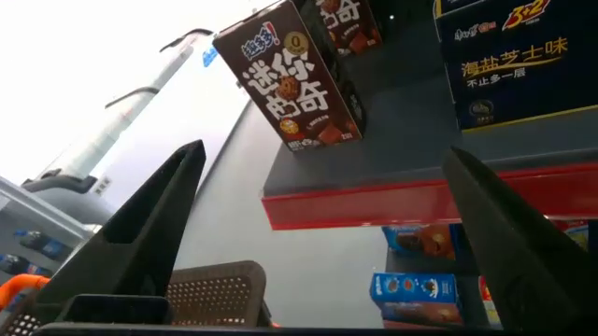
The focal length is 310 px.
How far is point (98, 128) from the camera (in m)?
1.794
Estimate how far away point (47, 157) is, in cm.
178.9
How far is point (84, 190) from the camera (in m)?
1.539
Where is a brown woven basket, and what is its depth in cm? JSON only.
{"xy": [210, 294], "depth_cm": 38.8}
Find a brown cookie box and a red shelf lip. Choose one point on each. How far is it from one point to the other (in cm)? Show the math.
Brown cookie box: pixel (290, 79), depth ≈ 27.7 cm
Red shelf lip: pixel (374, 201), depth ≈ 27.4 cm
Offset in the image plane ≈ 13.3 cm
Depth offset = 27.7 - 27.4 = 0.3 cm
Straight-line distance = √(offset in the image plane² + depth offset²) = √(13.3² + 0.3²) = 13.3 cm
